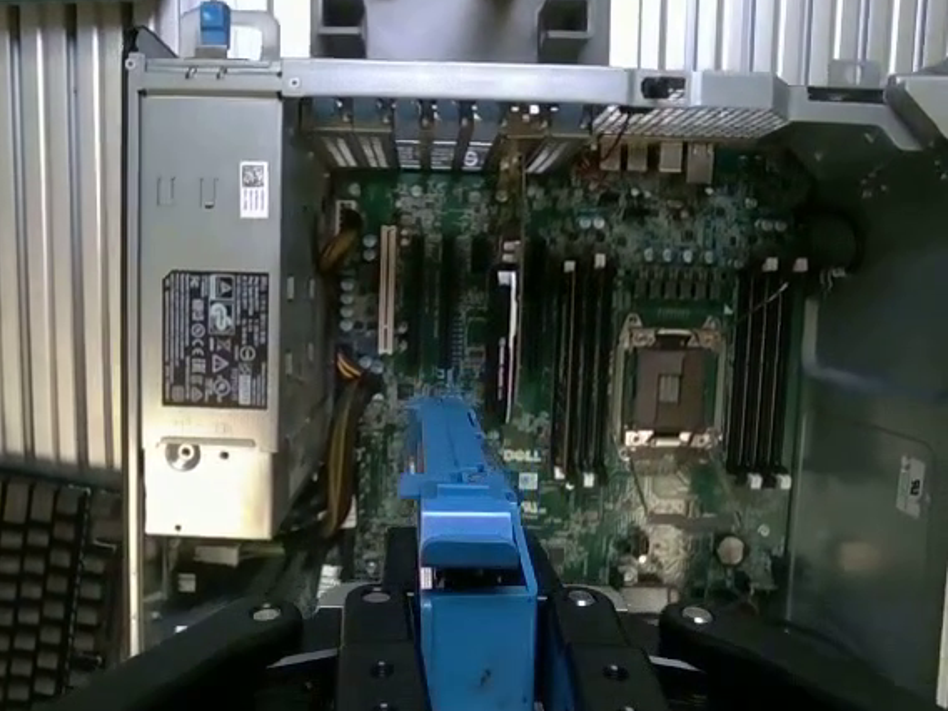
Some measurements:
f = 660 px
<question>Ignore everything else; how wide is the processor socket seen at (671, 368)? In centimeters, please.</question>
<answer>7.0 cm.</answer>
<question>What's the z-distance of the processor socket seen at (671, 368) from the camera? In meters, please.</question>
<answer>0.455 m.</answer>
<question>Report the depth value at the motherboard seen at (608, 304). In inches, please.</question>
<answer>17.7 in.</answer>
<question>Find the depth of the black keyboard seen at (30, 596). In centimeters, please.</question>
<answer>46.2 cm.</answer>
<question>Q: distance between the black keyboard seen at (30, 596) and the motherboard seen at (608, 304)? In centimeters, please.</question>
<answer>45.5 cm.</answer>
